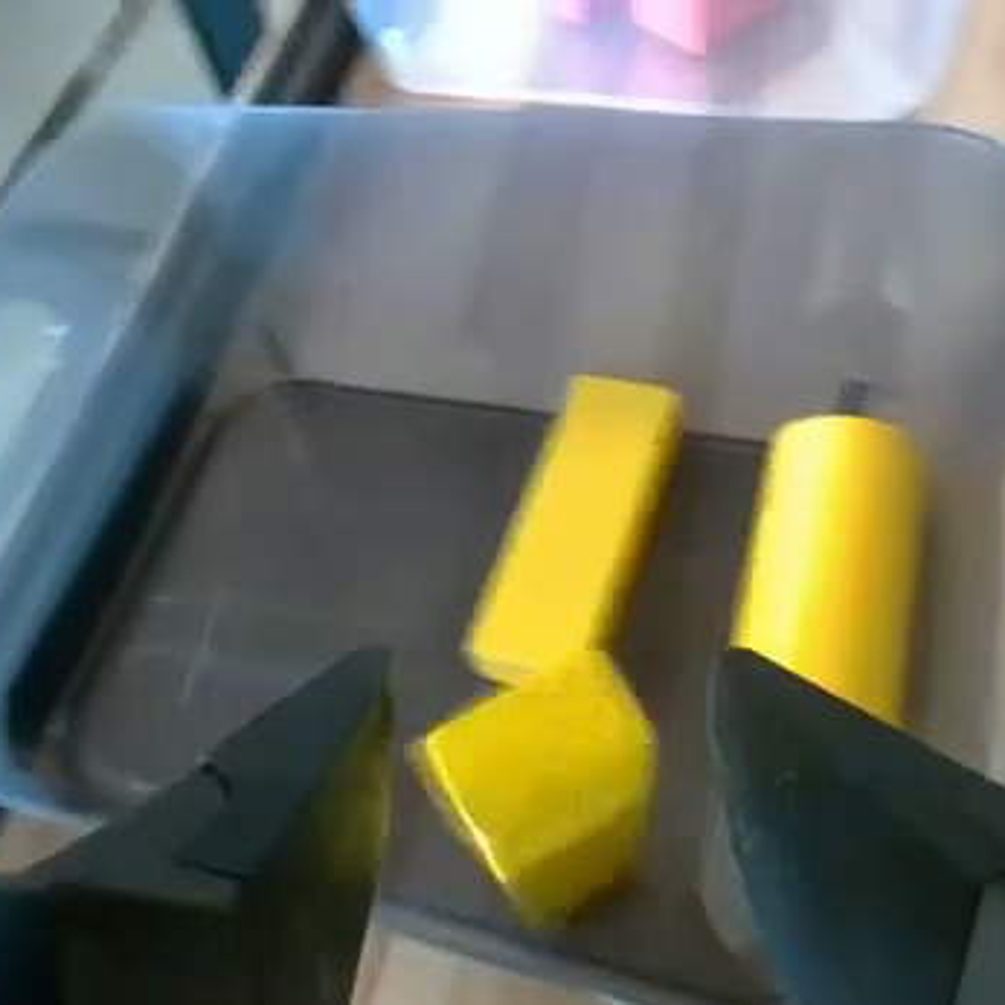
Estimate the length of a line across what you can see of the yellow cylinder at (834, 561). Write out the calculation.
True size ≈ 3.1 cm
Opposite edges: (751, 545), (922, 578)
Size in the image = √((922 - 751)² + (578 - 545)²) = 174 px
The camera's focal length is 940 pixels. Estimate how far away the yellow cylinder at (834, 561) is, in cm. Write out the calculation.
Distance from the camera = focal length · true size / size in the image = 940 · 3.1 / 174 = 16.7 cm
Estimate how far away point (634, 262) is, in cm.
18.8
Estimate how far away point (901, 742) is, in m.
0.081
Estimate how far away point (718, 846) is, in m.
0.174
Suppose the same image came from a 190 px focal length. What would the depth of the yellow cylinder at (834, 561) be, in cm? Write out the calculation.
Distance from the camera = focal length · true size / size in the image = 190 · 3.1 / 174 = 3.4 cm
